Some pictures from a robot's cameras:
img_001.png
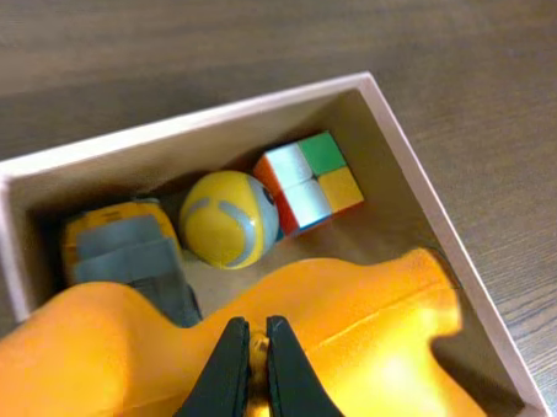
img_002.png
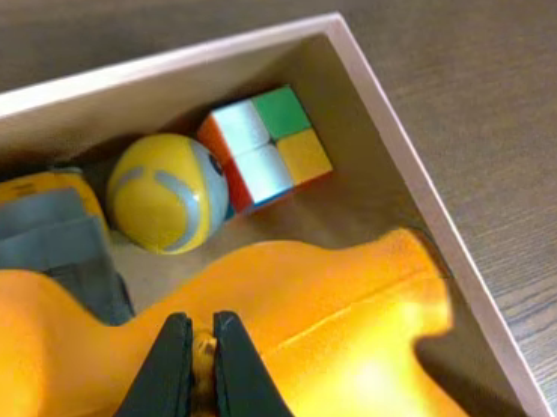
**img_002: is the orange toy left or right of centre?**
left

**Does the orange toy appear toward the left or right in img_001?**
left

